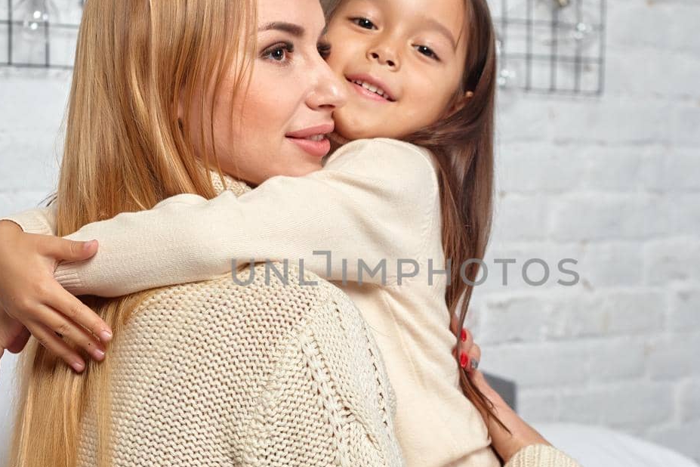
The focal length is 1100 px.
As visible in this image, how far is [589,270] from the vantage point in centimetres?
209

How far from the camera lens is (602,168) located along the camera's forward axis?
6.82ft

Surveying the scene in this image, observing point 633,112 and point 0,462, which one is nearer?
point 0,462

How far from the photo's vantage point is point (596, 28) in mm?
2044

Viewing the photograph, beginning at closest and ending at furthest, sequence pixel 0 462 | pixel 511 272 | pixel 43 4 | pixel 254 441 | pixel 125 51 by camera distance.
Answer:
pixel 254 441
pixel 125 51
pixel 0 462
pixel 43 4
pixel 511 272

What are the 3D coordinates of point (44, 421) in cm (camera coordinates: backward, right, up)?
(-91, -25, -15)

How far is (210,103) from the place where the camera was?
0.96 meters

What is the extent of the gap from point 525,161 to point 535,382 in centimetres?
42

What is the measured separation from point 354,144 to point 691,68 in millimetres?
1260

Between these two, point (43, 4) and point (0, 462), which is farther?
point (43, 4)

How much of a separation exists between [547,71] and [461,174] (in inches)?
31.3

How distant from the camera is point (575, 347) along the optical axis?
209 cm

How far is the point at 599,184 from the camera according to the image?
2.08m

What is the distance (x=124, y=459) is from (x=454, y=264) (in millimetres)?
542

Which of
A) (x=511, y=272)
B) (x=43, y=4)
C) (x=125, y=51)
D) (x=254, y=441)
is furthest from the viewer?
(x=511, y=272)

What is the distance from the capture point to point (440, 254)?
3.78 feet

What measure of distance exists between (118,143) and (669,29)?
1.46 meters

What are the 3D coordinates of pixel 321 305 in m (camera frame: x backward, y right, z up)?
(-0.82, -0.02, -0.05)

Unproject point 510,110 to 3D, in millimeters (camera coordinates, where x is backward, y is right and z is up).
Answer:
(-1973, 287, 220)

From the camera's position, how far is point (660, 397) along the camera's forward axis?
218cm

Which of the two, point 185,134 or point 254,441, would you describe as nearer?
point 254,441

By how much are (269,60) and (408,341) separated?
0.31m

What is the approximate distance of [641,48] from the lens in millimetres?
2097
